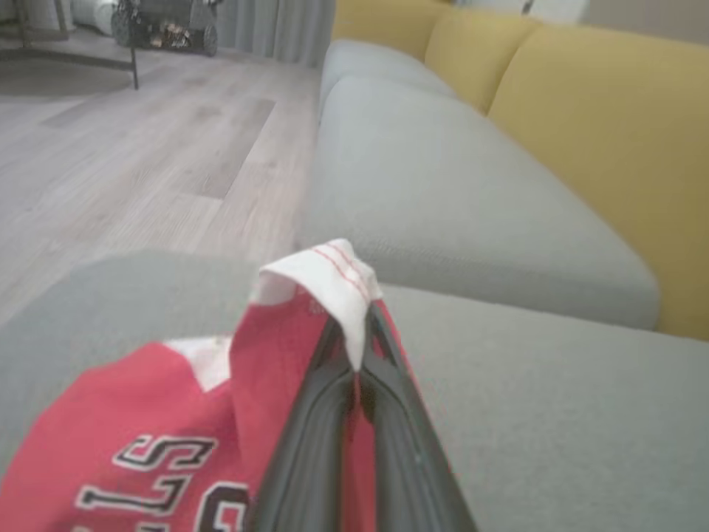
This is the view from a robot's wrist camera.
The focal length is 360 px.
[request] What is the Euclidean distance between the surface at (509, 160) and the surface at (250, 241), in centimeters?
[reply] About 66.5 cm.
[request] If you measured straight from the surface at (91, 53) to the surface at (527, 167) with a ruler, what would you get, in centimeters?
[reply] roughly 255.7 cm
[request] The surface at (527, 167) vs the surface at (91, 53), which is nearer the lens?
[reply] That would be the surface at (527, 167).
[request] What depth does the camera see the surface at (250, 241) at, in centimeters?
[reply] 97.0 cm from the camera.
[request] What's the distance to the surface at (567, 305) from the camera position, in centimeters?
[reply] That's 51.6 cm.
